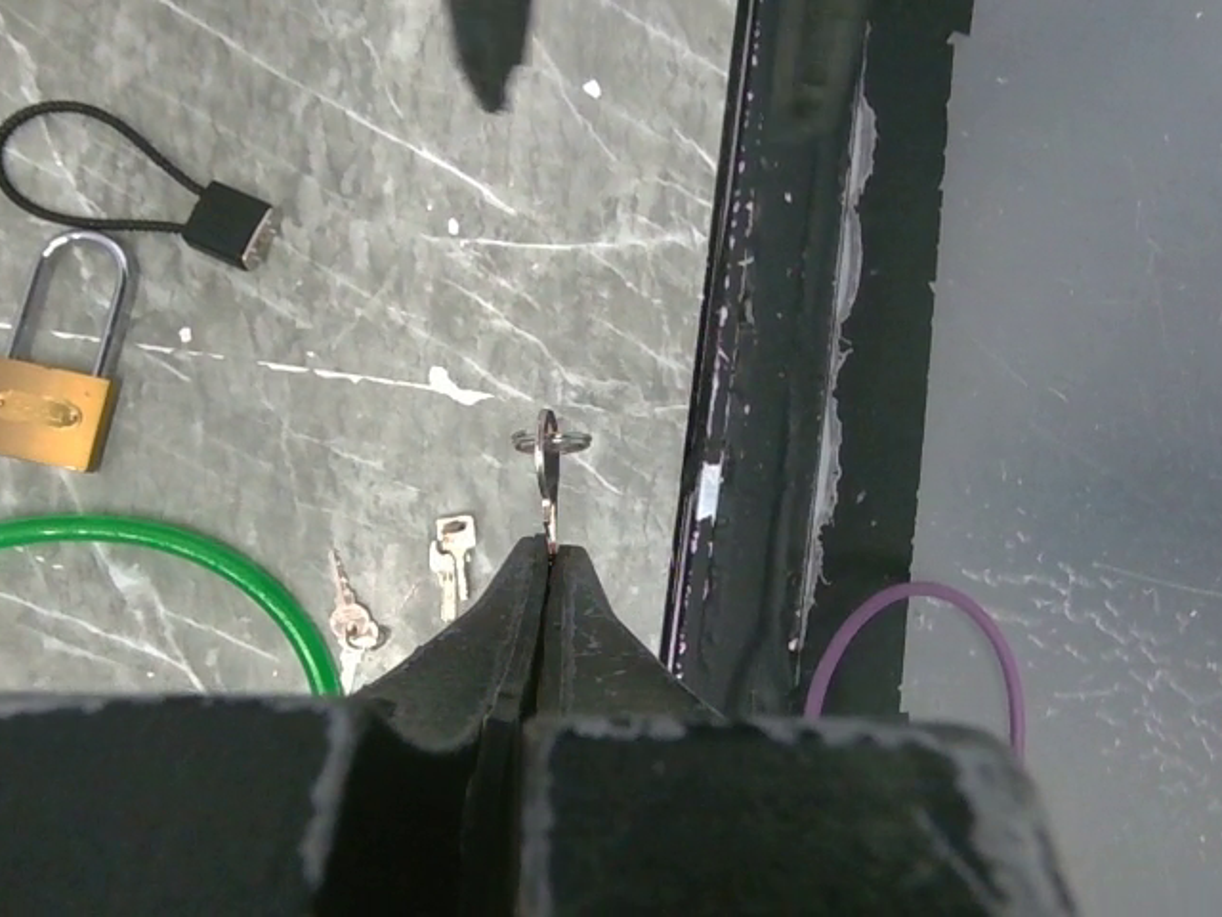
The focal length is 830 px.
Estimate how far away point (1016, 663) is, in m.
0.438
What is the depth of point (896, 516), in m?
0.435
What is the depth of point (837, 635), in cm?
42.5
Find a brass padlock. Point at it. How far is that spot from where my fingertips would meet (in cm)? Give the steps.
Where the fingertips would meet: at (557, 560), depth ≈ 14.9 cm
Brass padlock: at (39, 411), depth ≈ 37.8 cm
Ahead = object depth - fingertip depth = 37.8 - 14.9 = 22.9 cm
Right of the fingertips ≈ -25.0 cm
Down from the fingertips ≈ -4.2 cm
Distance = √(ahead² + right² + down²) = √(22.9² + (-25.0)² + (-4.2)²) = 34.2 cm
